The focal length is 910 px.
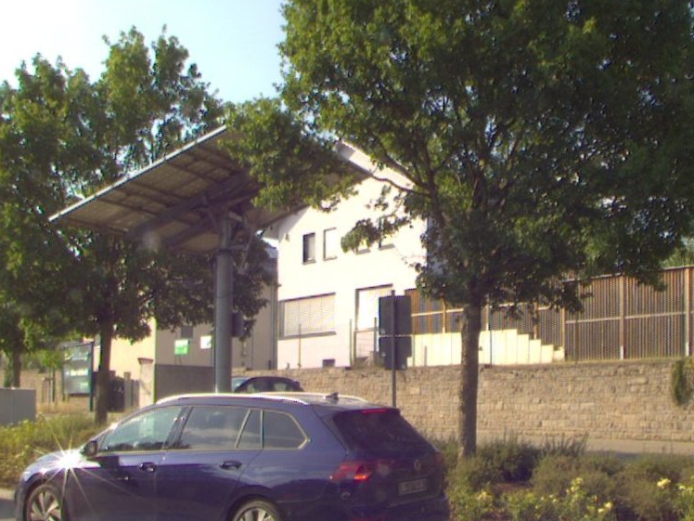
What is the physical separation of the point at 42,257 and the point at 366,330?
2438 centimetres

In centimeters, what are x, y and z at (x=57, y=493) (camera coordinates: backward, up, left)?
(-861, -216, 280)

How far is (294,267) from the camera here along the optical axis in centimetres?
4407

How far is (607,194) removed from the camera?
9887 millimetres

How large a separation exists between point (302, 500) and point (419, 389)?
23432 millimetres

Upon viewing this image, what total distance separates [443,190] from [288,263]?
106ft

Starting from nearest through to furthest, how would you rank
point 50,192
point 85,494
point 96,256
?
1. point 85,494
2. point 50,192
3. point 96,256

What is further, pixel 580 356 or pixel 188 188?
pixel 580 356

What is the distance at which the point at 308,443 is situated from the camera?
724 cm

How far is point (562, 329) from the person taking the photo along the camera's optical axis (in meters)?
29.7

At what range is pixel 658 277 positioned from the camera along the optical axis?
500 inches

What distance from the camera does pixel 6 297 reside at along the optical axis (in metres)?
17.7

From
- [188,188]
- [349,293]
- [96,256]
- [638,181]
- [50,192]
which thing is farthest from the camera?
[349,293]

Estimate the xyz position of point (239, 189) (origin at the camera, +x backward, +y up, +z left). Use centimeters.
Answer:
(-1524, 109, 175)

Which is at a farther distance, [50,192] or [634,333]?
[634,333]

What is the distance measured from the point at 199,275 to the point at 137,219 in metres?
3.51

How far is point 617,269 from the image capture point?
10.9 meters

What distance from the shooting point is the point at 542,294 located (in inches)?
492

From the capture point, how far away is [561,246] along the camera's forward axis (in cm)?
1071

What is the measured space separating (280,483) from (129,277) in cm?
1234

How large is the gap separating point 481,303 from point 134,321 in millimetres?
8684

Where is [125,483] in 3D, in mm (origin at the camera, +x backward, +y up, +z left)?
(-8098, -1937, 2006)

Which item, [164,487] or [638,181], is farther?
[638,181]
